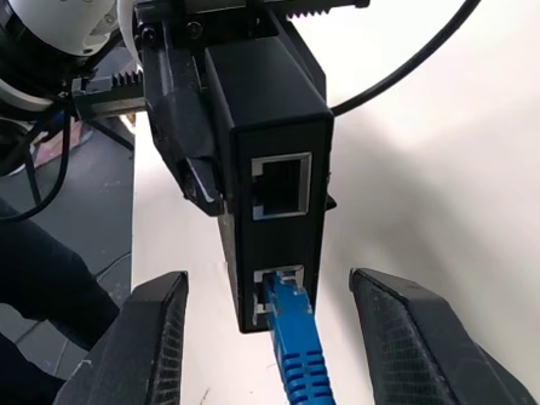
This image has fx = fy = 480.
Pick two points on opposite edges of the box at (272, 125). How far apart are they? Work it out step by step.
True span ≈ 5.6 cm
Edge pixels: (265, 38), (284, 271)
Span in pixels = √((284 - 265)² + (271 - 38)²) = 234 px
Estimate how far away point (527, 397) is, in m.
0.061
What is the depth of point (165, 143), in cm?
11.9
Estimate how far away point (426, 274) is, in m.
0.225
